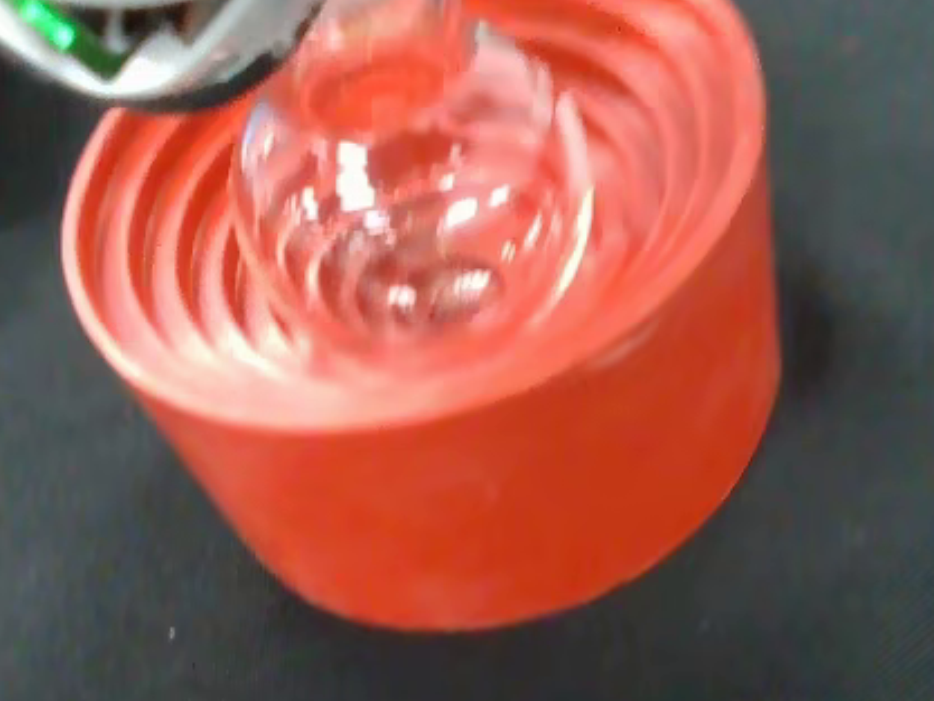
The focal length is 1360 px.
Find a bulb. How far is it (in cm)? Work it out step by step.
Position in the image: (411, 187)
Edges: (236, 153), (585, 153)
Apparent size = 585 − 236 = 349 px
Physical size ≈ 4.6 cm
Depth = focal length × physical size / apparent size = 1360 × 4.6 / 349 = 17.9 cm
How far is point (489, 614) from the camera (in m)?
0.191
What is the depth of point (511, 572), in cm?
18.3
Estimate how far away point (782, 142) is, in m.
0.233
